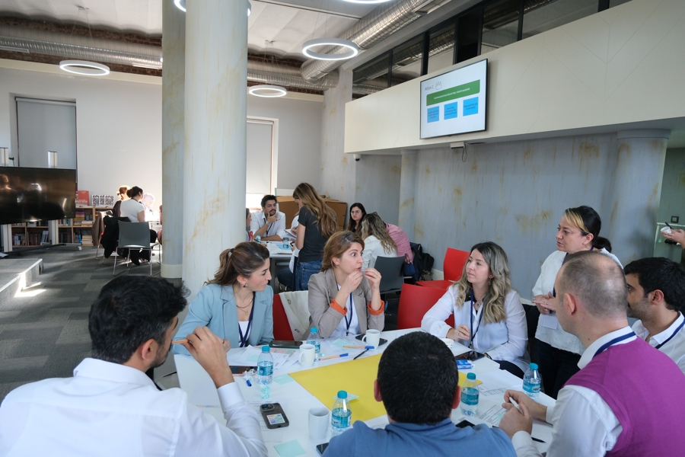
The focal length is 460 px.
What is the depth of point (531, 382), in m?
1.747
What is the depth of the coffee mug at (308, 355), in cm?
200.6
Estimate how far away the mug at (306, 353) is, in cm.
200.6
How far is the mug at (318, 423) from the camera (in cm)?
154.8
